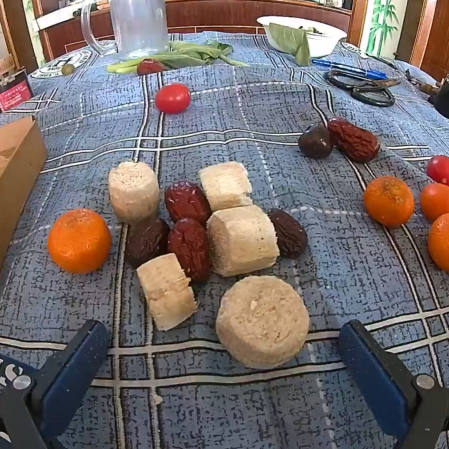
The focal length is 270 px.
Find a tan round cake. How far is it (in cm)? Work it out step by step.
Pixel: (264, 319)
Edges: (228, 351), (296, 292)
Apparent size = sqrt((296 - 228)**2 + (351 - 292)**2) = 90 px
True size ~ 3.1 cm
Distance = focal length * true size / apparent size = 270 * 3.1 / 90 = 9.3 cm
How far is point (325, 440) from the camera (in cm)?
8.0
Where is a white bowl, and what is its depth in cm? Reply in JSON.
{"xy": [323, 43], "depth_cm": 30.8}
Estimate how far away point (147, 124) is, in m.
0.21
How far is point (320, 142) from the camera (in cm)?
16.8
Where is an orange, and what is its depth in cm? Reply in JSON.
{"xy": [78, 239], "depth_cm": 11.1}
